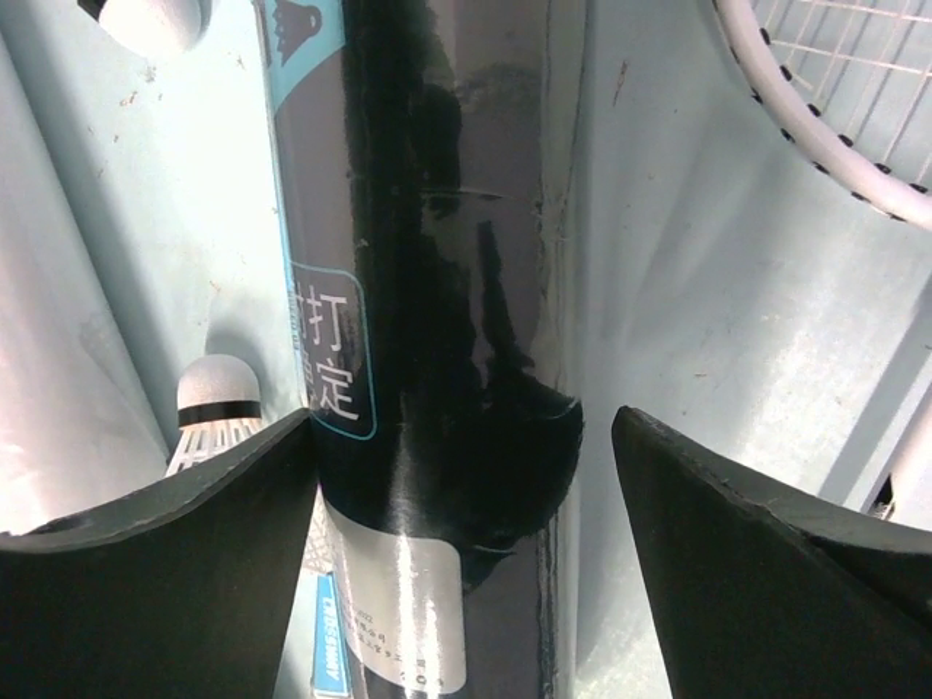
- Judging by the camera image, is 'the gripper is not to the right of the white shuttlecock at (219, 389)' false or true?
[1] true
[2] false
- [2]
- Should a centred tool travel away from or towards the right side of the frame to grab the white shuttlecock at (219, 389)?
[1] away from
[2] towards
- [1]
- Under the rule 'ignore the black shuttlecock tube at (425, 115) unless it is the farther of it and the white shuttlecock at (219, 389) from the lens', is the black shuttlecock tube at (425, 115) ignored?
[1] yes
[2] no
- [1]
